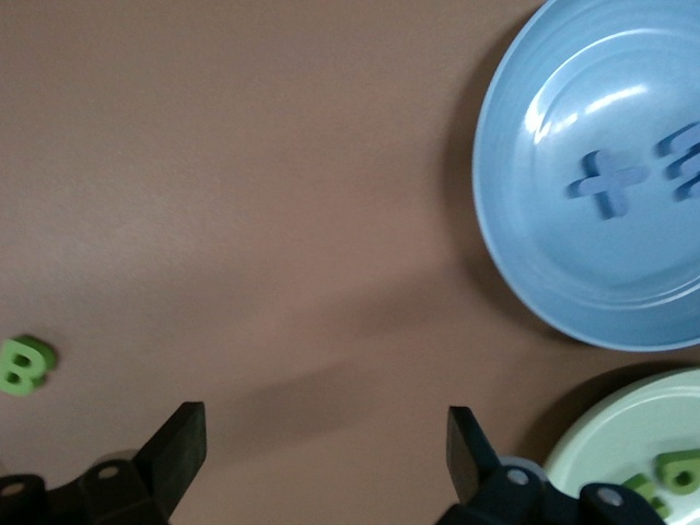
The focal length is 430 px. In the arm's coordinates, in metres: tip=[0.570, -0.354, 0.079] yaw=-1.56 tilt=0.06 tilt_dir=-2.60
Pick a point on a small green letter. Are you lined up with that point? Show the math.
Small green letter: pixel (27, 358)
Spot straight below the gripper: (331, 353)
Error right in the image ≈ -0.174 m
Error up in the image ≈ 0.002 m
Image right, in the arm's axes = (cos(yaw), sin(yaw)) = (cos(-1.56), sin(-1.56)) = (0.011, -1.000)
Image up, in the arm's axes = (-sin(yaw), cos(yaw)) = (1.000, 0.011)
Move = error right · image right + error up · image up = -0.174 · (0.011, -1.000) + 0.002 · (1.000, 0.011) = (0.000, 0.174) m
Target = tip + move = (0.570, -0.354) + (0.000, 0.174) = (0.570, -0.180) m
Length of the move = √(0.000² + 0.174²) = 0.174 m
Lined up (within 0.02 m)? 0.174 ≥ 0.02, so no
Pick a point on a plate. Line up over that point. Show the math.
Plate: pixel (586, 166)
Spot straight below the gripper: (331, 353)
Error right in the image ≈ 0.141 m
Error up in the image ≈ 0.104 m
Image right, in the arm's axes = (cos(yaw), sin(yaw)) = (cos(-1.56), sin(-1.56)) = (0.011, -1.000)
Image up, in the arm's axes = (-sin(yaw), cos(yaw)) = (1.000, 0.011)
Move = error right · image right + error up · image up = 0.141 · (0.011, -1.000) + 0.104 · (1.000, 0.011) = (0.106, -0.140) m
Target = tip + move = (0.570, -0.354) + (0.106, -0.140) = (0.676, -0.494) m
Length of the move = √(0.106² + (-0.140)²) = 0.176 m
Lined up to begin with (within 0.02 m)? 0.176 ≥ 0.02, so no
